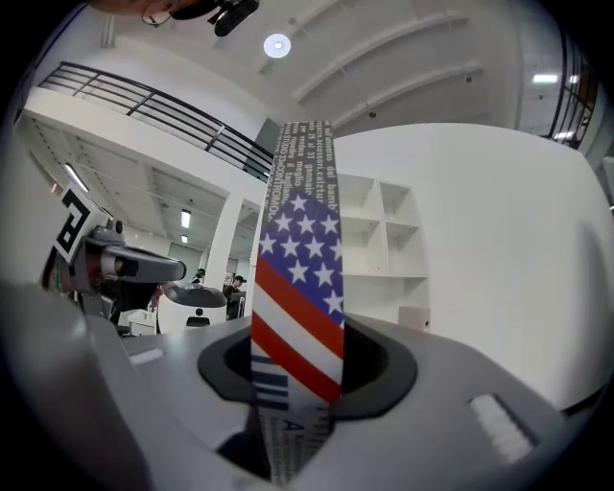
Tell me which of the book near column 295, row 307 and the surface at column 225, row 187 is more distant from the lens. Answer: the surface at column 225, row 187
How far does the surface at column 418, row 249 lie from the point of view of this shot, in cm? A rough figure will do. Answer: 79 centimeters
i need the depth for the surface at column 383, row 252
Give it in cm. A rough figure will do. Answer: 73 centimeters
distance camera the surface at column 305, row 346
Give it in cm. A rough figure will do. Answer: 6 centimeters
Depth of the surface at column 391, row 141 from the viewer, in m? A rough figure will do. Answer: 1.30 meters
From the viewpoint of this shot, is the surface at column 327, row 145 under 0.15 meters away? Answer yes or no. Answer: yes
